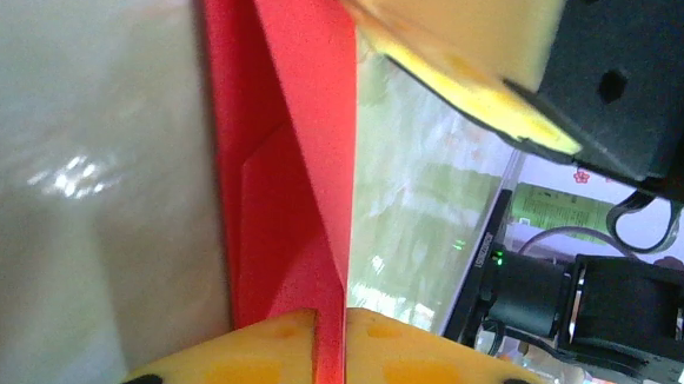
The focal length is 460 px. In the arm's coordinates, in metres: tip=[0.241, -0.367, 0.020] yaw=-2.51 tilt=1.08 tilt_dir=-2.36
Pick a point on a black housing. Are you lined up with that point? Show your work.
Black housing: at (636, 15)
Going straight down, the gripper lands at: (329, 301)
Offset right in the image ~ 0.023 m
Offset up in the image ~ 0.057 m
Image right, in the arm's axes = (cos(yaw), sin(yaw)) = (cos(-2.51), sin(-2.51)) = (-0.807, -0.590)
Image up, in the arm's axes = (-sin(yaw), cos(yaw)) = (0.590, -0.807)
Move = offset right * image right + offset up * image up = 0.023 * (-0.807, -0.590) + 0.057 * (0.590, -0.807) = (0.015, -0.060) m
New position = tip + move = (0.241, -0.367) + (0.015, -0.060) = (0.256, -0.427) m
Distance to move = sqrt(0.015**2 + (-0.060)**2) = 0.062 m
Lined up (within 0.02 m)? 0.062 >= 0.02, so no
